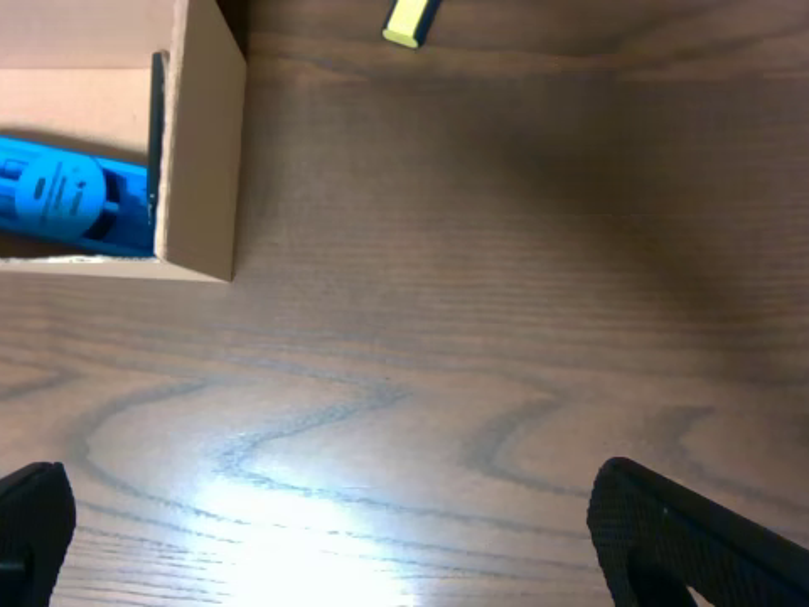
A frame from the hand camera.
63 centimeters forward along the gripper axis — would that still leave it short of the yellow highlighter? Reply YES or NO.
NO

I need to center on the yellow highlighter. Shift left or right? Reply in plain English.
That's right.

